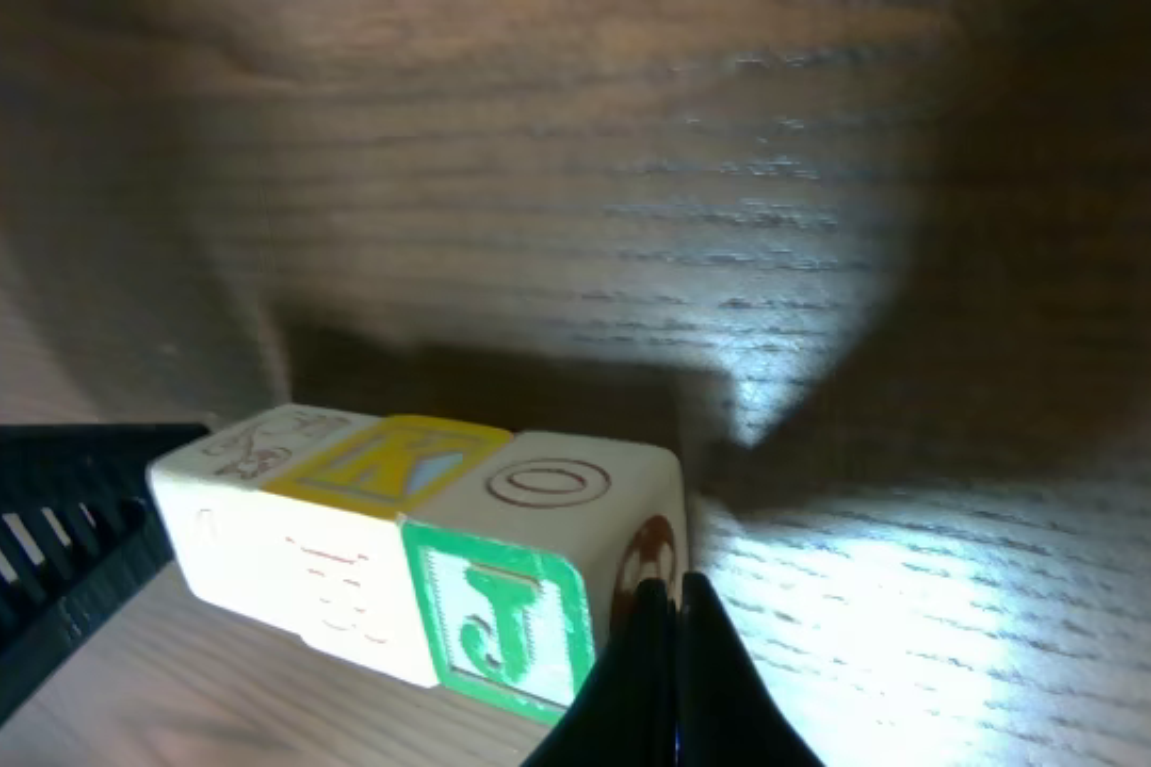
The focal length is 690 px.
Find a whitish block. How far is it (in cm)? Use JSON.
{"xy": [536, 542], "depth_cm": 8.4}
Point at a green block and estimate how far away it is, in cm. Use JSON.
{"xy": [499, 589], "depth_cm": 8.7}
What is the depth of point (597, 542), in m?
0.085
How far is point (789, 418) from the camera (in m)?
0.096
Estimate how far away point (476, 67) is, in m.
0.097
